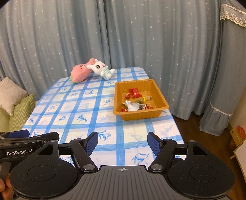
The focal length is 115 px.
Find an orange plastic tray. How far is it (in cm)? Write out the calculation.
Position in the image: (160, 94)
Endpoints: (114, 102), (164, 97)
Span in pixels = sqrt((164 - 114)**2 + (102 - 97)**2) = 50 px
Real span ~ 21.6 cm
Distance = focal length * real span / span in pixels = 115 * 21.6 / 50 = 49.7 cm
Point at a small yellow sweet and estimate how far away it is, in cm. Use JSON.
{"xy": [147, 98], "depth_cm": 58.0}
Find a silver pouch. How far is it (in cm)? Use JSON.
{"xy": [131, 106], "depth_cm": 49.7}
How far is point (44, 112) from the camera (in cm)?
57.9
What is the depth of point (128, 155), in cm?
35.0
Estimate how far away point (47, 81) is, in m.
1.06
